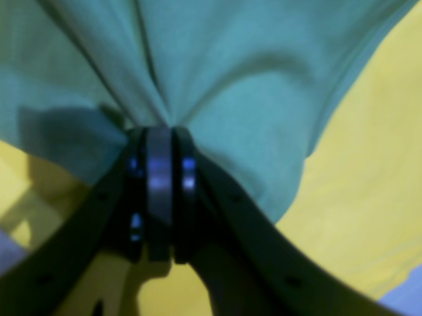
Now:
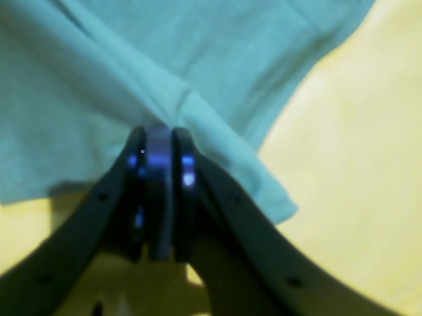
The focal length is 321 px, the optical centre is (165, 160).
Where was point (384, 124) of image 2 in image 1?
[413, 104]
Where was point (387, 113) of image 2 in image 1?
[419, 92]
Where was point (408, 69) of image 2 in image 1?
out of view
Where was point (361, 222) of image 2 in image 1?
[365, 193]
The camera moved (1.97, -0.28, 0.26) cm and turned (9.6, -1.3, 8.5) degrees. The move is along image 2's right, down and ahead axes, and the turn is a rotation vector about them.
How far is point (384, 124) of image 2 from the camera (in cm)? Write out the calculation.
Same point in image 1: (413, 104)
Lens distortion: small
Corrected for the turn = (413, 104) rotated by (-9.6, 1.3, -8.5) degrees = (412, 122)
Parallax in x = 412 - 384 = 28 px
Pixels from centre = 412 - 165 = 247 px
Depth = (focal length * move right - pixels from centre * move ahead) / parallax = (321 * 1.97 - 247 * 0.26) / 28 = (632.37 - 64.22) / 28 = 568.15 / 28 = 20.3 cm
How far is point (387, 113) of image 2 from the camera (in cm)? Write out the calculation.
Same point in image 1: (419, 92)
Lens distortion: small
Corrected for the turn = (419, 92) rotated by (-9.6, 1.3, -8.5) degrees = (414, 109)
Parallax in x = 414 - 387 = 27 px
Pixels from centre = 414 - 165 = 249 px
Depth = (focal length * move right - pixels from centre * move ahead) / parallax = (321 * 1.97 - 249 * 0.26) / 27 = (632.37 - 64.74) / 27 = 567.63 / 27 = 21.0 cm
